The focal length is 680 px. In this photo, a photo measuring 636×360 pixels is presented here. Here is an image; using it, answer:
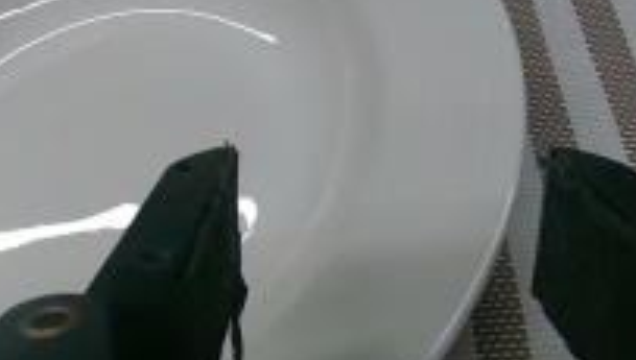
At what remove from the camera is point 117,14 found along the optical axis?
21.4 centimetres

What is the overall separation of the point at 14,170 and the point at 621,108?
16.7cm

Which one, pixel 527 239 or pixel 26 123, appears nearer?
pixel 527 239

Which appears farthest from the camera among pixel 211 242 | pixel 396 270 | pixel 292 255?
pixel 292 255

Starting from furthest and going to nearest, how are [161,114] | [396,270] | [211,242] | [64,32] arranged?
[64,32]
[161,114]
[396,270]
[211,242]

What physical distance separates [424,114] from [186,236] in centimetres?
8.5

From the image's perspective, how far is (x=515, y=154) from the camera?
0.443 ft

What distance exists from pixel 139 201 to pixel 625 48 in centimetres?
14.2

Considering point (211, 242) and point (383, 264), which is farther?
point (383, 264)

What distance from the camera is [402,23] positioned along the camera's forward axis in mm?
166

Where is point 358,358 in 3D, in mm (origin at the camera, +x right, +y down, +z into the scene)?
(7, 32, 122)

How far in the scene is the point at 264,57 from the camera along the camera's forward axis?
19.4cm

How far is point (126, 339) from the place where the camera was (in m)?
0.071

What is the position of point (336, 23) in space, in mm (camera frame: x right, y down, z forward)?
(5, -42, 181)

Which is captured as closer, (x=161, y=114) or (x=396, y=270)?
(x=396, y=270)

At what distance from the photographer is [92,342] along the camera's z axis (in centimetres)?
6.4

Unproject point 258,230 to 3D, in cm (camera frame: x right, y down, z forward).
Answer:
(-1.4, 1.2, 16.7)

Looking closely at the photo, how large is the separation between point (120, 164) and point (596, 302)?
13.7 centimetres

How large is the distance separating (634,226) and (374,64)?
9.8cm

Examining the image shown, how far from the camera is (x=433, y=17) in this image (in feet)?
0.534

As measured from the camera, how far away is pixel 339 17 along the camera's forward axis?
18.0cm

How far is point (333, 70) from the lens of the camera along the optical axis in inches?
7.05

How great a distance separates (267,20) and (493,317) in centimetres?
10.4
